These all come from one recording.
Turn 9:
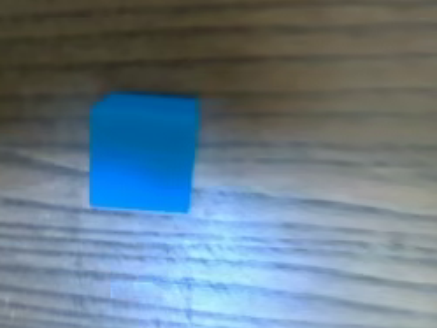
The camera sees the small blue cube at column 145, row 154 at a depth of 0.15 m.
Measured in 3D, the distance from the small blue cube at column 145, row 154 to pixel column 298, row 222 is 0.06 m.
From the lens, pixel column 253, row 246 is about 0.18 m away.
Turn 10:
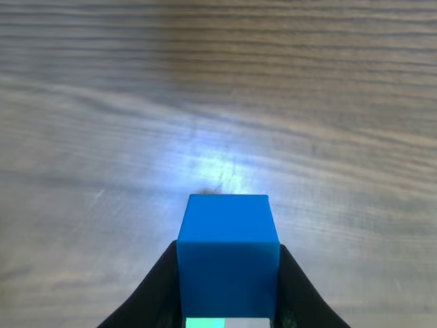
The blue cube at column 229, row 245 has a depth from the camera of 0.07 m.
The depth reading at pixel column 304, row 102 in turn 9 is 0.17 m.
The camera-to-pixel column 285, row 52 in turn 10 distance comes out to 0.23 m.
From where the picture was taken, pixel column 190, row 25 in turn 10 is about 0.22 m away.
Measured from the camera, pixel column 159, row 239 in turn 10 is 0.26 m away.
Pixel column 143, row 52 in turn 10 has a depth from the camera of 0.23 m.
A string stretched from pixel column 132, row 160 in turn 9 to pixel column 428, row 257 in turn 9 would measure 0.10 m.
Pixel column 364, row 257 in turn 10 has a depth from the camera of 0.27 m.
